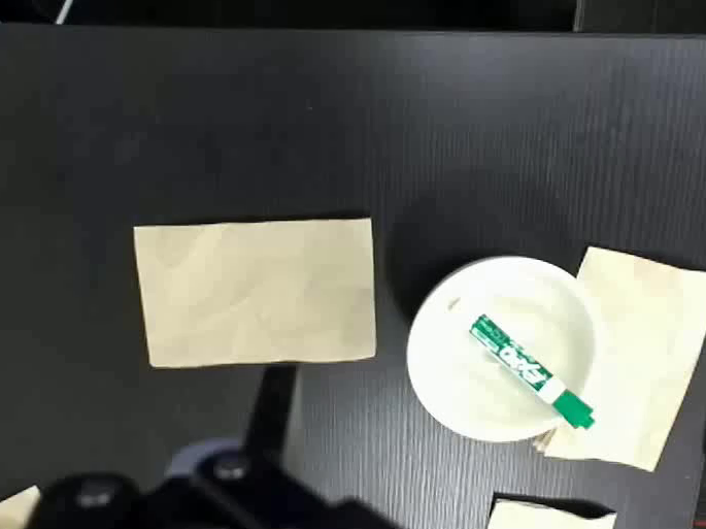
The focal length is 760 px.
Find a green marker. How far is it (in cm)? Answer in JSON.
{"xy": [547, 386], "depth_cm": 52.6}
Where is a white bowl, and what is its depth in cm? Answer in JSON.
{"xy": [520, 288], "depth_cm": 52.8}
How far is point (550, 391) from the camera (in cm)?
52.6
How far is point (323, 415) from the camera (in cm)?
57.5
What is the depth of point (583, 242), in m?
0.54
